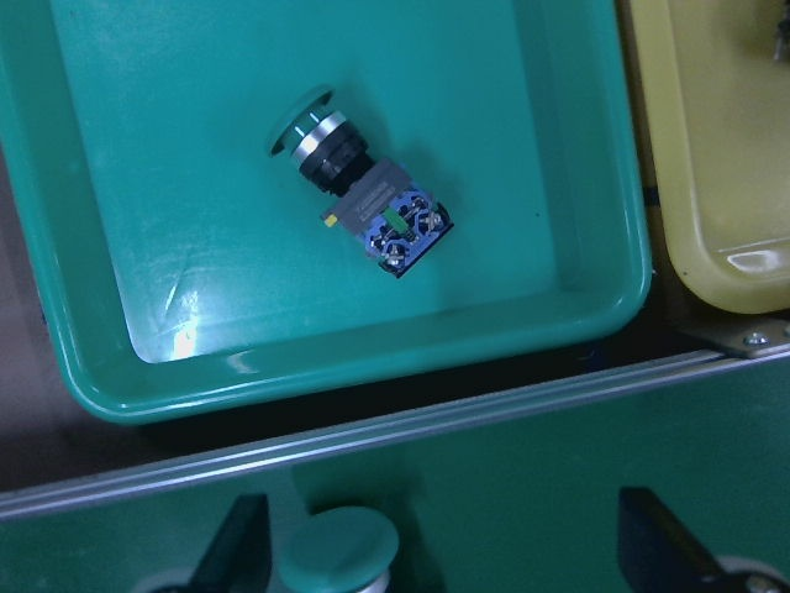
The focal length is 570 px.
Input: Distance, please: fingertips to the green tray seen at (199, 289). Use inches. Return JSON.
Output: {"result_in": 6.1}
